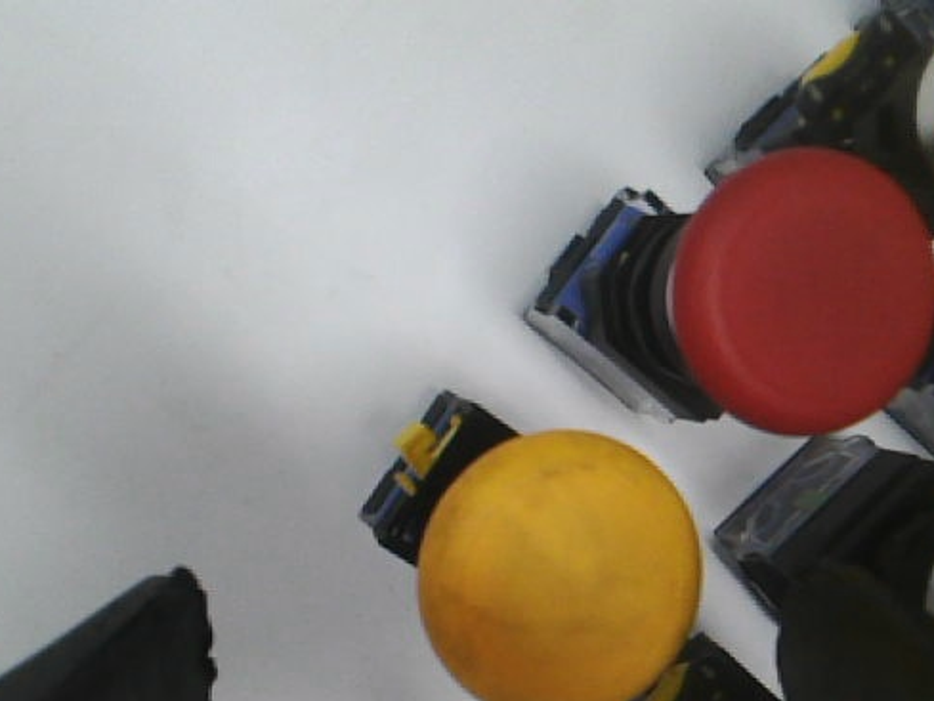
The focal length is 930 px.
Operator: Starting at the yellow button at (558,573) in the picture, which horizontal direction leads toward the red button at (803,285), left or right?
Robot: right
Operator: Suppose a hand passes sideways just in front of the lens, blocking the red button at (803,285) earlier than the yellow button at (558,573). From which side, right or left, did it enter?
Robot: right
